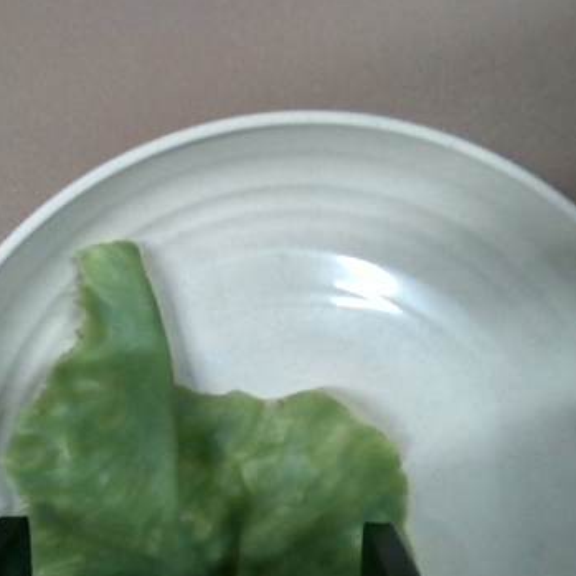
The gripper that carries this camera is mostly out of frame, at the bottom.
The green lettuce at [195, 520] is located 1.3 centimetres from the end effector's fingertips.
